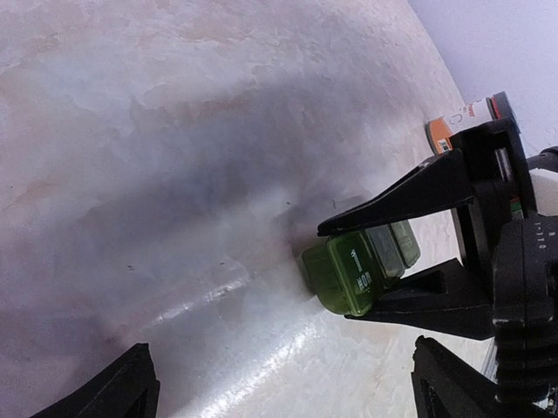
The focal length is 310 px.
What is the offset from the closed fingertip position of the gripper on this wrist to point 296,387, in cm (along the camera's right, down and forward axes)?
(0.7, 4.2, 4.8)

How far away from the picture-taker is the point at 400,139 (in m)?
0.28

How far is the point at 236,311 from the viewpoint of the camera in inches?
5.28

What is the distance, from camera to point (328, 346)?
0.16m

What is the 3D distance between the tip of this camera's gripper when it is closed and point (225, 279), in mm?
52

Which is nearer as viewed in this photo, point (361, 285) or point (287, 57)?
point (361, 285)

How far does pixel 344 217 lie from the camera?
5.49 inches

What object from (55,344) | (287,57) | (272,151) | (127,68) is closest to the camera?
(55,344)

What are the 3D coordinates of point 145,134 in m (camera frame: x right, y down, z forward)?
(-0.061, -0.034, 0.127)

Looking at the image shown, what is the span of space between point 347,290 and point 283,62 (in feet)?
0.51

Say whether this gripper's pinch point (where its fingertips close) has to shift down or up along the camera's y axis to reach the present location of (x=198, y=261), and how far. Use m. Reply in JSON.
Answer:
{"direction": "up", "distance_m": 0.028}

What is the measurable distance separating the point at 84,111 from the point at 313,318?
15.3 centimetres

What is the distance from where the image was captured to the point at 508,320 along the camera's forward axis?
4.4cm

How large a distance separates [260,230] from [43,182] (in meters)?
0.10

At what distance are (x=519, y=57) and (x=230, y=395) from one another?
78.0cm

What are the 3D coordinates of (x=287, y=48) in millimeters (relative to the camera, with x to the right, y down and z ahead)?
(5, -119, 206)

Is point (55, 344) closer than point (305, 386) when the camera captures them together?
Yes

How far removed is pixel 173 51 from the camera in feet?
0.48

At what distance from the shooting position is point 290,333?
0.489 ft

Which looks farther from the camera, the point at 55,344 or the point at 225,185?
the point at 225,185

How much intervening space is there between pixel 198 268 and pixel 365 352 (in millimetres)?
123

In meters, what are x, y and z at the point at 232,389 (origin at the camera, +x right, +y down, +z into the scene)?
(-0.022, 0.081, 0.122)

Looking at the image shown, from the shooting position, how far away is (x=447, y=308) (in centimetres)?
12.4

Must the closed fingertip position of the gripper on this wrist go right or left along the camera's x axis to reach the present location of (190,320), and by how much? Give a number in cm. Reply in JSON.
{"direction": "left", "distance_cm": 3.9}

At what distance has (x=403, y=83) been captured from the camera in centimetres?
33.1

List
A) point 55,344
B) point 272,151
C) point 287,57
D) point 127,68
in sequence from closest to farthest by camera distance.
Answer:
point 55,344
point 127,68
point 272,151
point 287,57

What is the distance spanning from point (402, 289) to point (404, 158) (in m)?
0.16
